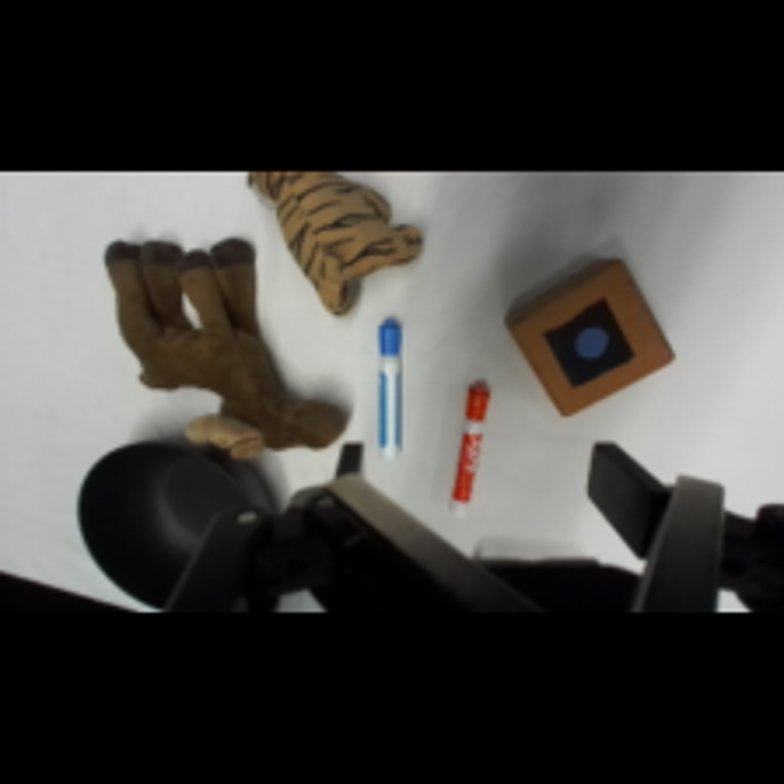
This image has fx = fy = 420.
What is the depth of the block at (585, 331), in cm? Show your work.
Physical size ≈ 8.8 cm
Opposite edges: (561, 286), (618, 391)
Size in pixels = √((618 − 561)² + (391 − 286)²) = 119 px
Depth = focal length × physical size / size in pixels = 420 × 8.8 / 119 = 31.1 cm
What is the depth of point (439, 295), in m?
0.35
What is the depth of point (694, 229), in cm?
31.3
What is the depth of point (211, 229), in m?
0.36
